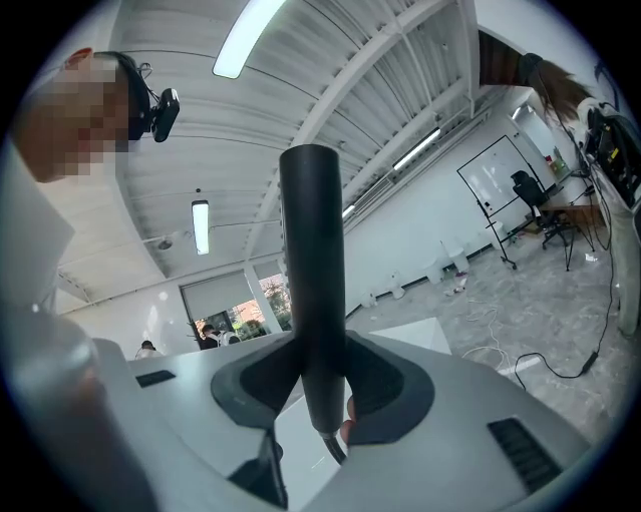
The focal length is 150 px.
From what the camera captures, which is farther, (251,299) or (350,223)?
(350,223)

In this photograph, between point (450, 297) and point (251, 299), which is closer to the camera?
point (450, 297)

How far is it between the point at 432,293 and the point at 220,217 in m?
4.086

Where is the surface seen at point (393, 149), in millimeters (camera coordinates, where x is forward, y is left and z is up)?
(2238, -1302, 1917)

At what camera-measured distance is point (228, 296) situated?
3.111m

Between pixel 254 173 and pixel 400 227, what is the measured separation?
3.668 metres

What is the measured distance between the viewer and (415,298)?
9.582 feet

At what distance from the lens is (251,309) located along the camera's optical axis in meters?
3.331

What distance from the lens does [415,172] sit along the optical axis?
300.1 centimetres

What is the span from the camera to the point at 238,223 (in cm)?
246.2

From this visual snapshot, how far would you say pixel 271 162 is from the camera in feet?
5.688

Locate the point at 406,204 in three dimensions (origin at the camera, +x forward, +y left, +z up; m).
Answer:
(3.565, -2.267, 1.360)

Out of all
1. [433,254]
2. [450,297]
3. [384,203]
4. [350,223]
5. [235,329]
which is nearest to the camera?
[450,297]

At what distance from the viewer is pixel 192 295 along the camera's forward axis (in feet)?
8.601

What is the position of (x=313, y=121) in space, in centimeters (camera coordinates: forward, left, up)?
(130.2, 7.9, 142.5)

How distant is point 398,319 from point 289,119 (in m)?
3.413

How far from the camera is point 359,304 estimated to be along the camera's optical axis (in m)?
4.880

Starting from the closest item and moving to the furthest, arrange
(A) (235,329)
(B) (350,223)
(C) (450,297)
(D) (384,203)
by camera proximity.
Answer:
(C) (450,297) < (A) (235,329) < (D) (384,203) < (B) (350,223)

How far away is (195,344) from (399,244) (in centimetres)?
526.5

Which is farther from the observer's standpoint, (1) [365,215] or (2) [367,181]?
(1) [365,215]

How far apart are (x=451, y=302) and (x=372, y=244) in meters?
2.854

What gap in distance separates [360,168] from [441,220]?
92.35 inches

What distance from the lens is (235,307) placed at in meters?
3.125
